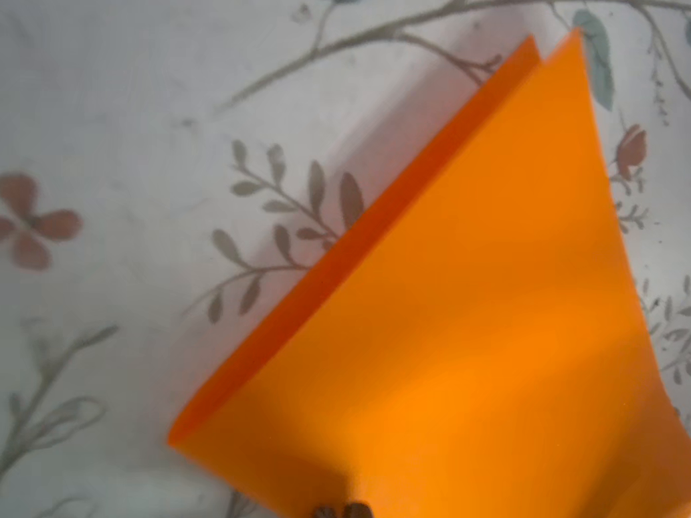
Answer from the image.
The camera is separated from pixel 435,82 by 8 centimetres.
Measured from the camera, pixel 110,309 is 7 centimetres away.
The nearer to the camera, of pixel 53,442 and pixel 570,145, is pixel 53,442.
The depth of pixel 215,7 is 7 centimetres.
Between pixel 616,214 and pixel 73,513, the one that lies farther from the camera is pixel 616,214.
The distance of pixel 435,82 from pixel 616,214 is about 7 centimetres.
